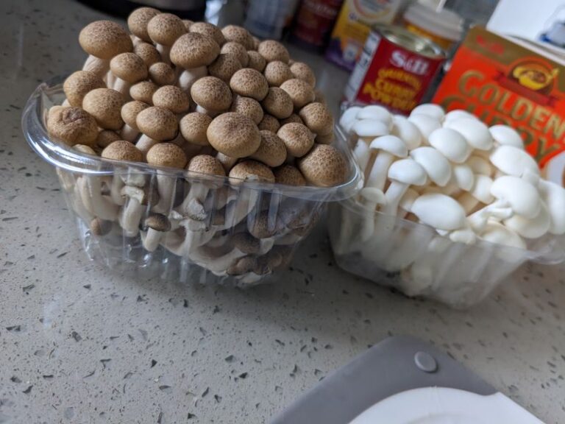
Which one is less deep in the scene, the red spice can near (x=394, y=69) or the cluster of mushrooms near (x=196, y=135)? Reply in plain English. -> The cluster of mushrooms, it seems.
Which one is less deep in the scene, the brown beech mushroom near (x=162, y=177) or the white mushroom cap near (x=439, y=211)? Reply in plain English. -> The brown beech mushroom, it seems.
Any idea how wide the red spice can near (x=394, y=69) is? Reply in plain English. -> About 0.061 m across.
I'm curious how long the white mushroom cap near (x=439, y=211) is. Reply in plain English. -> Probably 0.025 m.
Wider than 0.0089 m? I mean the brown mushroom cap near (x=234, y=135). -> yes
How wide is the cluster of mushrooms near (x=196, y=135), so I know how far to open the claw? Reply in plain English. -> 0.122 m, roughly.
